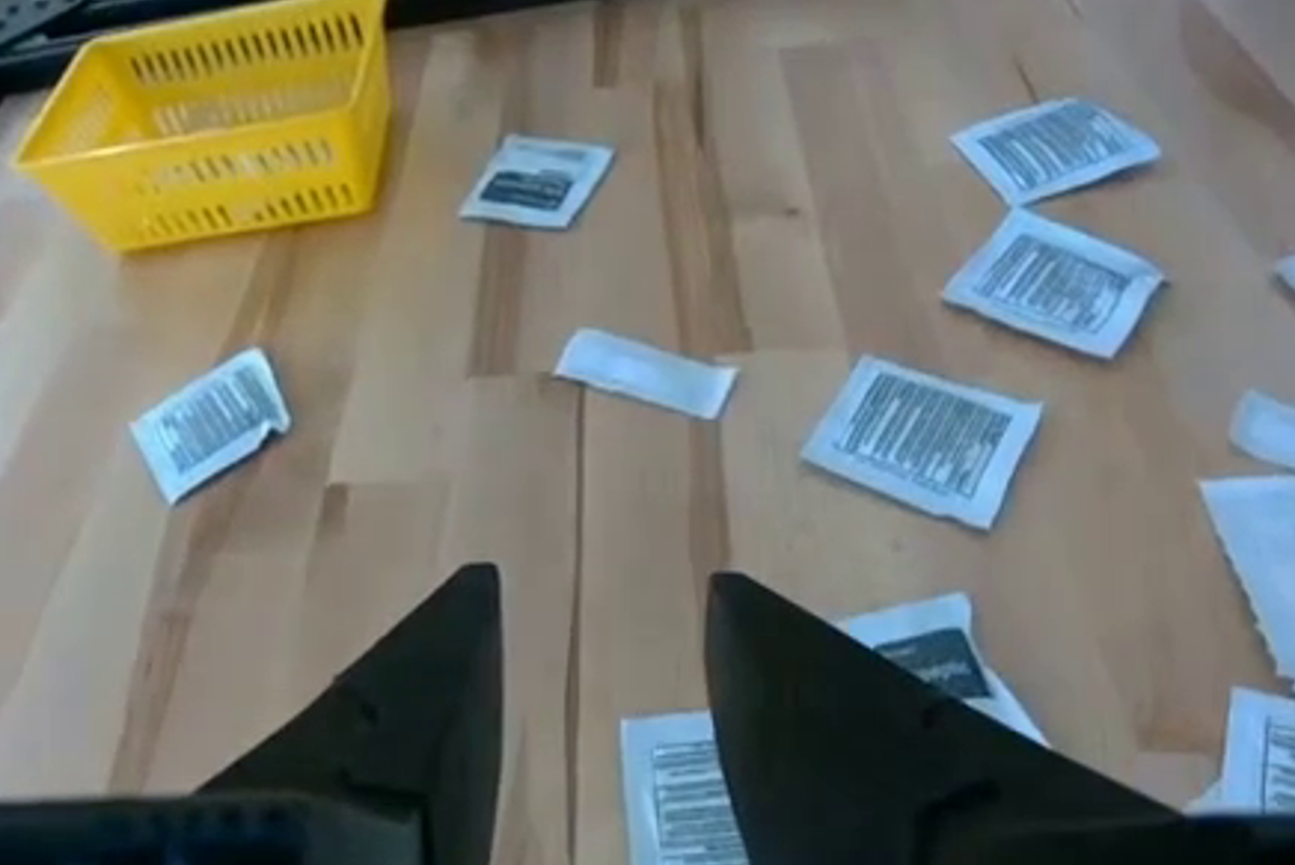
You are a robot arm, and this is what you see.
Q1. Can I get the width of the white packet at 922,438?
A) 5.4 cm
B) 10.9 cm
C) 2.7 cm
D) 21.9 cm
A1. A

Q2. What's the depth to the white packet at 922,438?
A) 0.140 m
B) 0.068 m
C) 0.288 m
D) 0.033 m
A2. C

